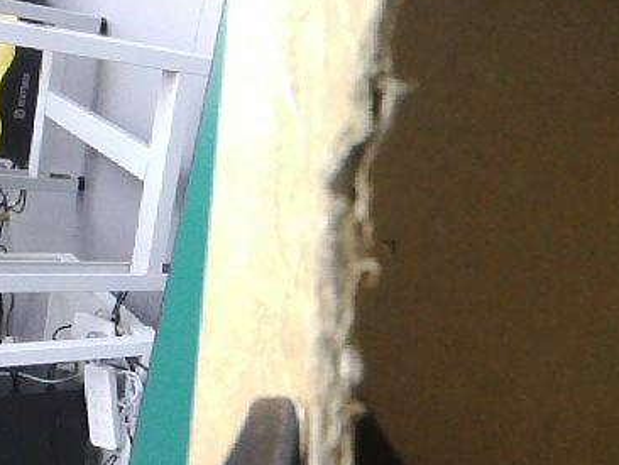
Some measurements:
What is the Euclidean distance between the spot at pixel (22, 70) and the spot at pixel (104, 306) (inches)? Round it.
39 inches
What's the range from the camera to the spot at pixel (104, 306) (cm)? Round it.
242 centimeters
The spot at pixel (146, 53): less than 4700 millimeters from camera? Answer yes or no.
yes
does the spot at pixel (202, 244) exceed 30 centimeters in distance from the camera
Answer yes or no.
yes
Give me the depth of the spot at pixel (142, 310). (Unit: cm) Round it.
235 centimeters
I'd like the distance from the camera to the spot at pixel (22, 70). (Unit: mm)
2885 millimeters
